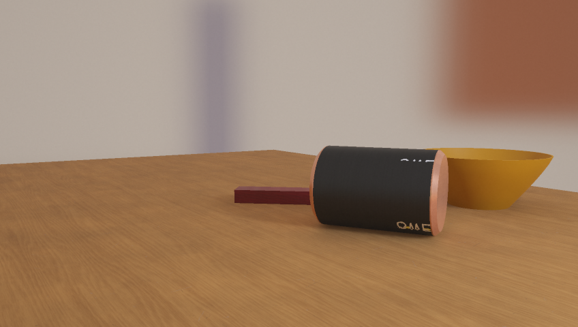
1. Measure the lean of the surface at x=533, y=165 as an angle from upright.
27 degrees
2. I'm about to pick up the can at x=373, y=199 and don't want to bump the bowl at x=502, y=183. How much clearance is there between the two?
5.8 centimetres
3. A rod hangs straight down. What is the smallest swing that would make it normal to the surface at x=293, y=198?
90 degrees
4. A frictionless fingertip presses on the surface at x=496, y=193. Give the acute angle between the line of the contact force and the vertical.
53 degrees
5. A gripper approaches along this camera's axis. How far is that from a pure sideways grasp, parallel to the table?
7 degrees
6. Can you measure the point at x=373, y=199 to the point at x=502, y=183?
17.6 centimetres
